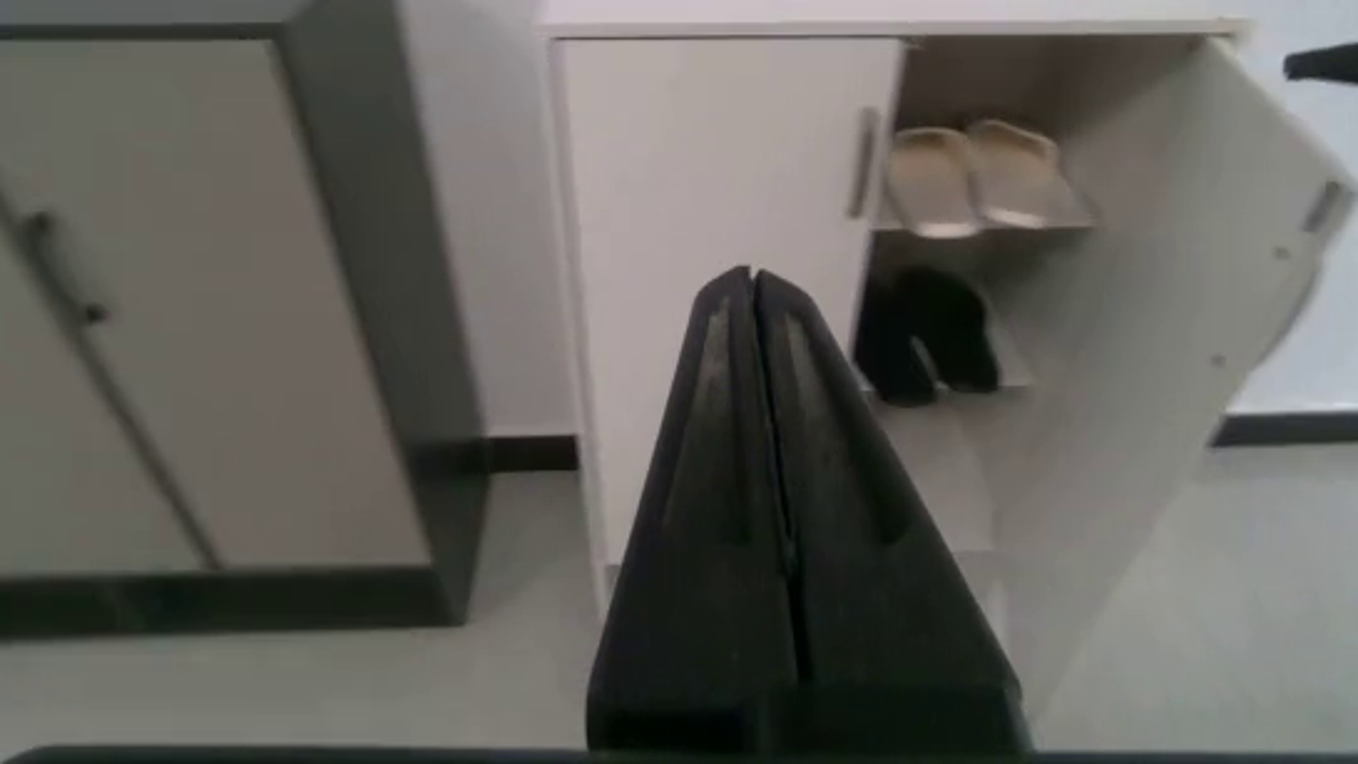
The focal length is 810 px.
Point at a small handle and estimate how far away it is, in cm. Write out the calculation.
Location: (38, 230)
Edge pixels: (32, 216), (92, 325)
Span in pixels = sqrt((92 - 32)**2 + (325 - 216)**2) = 124 px
Actual span ~ 10.1 cm
Distance from the camera = focal length * actual span / span in pixels = 810 * 10.1 / 124 = 66.0 cm
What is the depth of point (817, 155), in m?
0.62
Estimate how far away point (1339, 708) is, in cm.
96.4
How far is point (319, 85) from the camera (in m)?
0.61
